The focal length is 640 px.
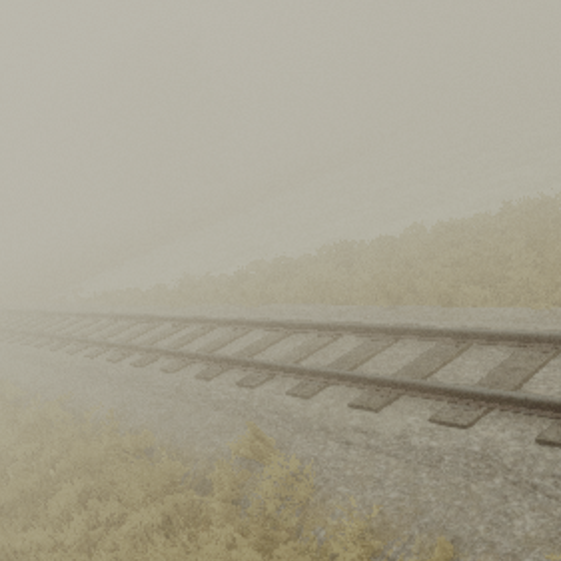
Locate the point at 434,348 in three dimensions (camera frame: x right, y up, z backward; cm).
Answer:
(210, -98, -914)

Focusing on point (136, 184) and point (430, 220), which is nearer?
point (430, 220)

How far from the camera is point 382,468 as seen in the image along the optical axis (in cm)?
686

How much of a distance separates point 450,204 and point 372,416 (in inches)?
755

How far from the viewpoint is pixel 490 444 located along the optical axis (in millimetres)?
6503

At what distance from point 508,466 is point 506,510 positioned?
558 mm

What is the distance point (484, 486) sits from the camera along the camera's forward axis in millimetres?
6100

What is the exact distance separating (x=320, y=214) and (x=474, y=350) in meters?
26.1

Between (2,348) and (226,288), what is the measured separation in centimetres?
732

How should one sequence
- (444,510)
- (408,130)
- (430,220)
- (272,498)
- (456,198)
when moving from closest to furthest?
(444,510), (272,498), (430,220), (456,198), (408,130)

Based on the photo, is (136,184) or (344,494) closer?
(344,494)

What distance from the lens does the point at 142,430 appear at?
9975mm

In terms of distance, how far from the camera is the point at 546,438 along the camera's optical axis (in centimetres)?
624

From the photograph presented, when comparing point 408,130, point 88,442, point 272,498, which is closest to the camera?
point 272,498

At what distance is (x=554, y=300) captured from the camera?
36.2 ft

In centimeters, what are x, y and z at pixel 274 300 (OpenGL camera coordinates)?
(-21, -54, -1621)

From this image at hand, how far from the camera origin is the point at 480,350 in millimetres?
8791

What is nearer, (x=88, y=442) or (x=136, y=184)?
(x=88, y=442)
